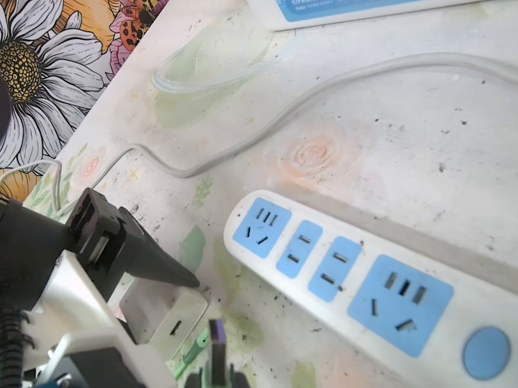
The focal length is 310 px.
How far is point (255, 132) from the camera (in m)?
0.29
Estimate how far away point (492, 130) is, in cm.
18.0
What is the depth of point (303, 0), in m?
0.29
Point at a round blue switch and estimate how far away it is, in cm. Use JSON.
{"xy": [488, 348], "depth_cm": 12.3}
